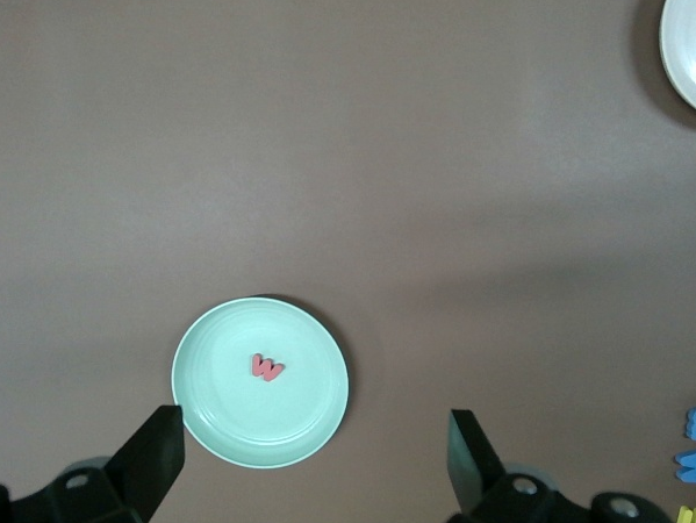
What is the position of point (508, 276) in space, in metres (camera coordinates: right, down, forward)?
(0.178, 0.016, 0.502)

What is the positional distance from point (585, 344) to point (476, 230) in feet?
0.59

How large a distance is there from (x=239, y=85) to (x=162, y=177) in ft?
0.44

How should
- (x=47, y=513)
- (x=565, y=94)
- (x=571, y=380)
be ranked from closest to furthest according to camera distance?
1. (x=47, y=513)
2. (x=565, y=94)
3. (x=571, y=380)

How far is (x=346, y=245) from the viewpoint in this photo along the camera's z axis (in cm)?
50.5

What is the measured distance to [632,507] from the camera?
0.09 metres

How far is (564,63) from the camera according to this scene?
1.556ft

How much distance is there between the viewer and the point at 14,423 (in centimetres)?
54.7

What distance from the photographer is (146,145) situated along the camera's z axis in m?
0.50

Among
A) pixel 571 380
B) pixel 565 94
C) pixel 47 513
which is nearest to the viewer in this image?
pixel 47 513

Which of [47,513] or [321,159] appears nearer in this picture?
[47,513]

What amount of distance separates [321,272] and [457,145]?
0.20 metres

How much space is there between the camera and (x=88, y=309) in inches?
20.72

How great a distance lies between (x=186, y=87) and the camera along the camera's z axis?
49.3 centimetres

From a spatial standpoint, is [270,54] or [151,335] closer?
[270,54]

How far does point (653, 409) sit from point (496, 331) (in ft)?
0.66

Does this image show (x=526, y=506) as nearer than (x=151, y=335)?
Yes

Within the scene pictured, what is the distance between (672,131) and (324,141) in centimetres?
37.1

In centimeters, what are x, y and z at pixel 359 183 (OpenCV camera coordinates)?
(1.3, -8.6, 49.7)

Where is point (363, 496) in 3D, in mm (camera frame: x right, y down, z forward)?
(18, 283, 539)

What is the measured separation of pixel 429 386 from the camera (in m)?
0.52

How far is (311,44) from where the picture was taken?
1.583 feet

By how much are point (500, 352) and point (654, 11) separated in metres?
0.39
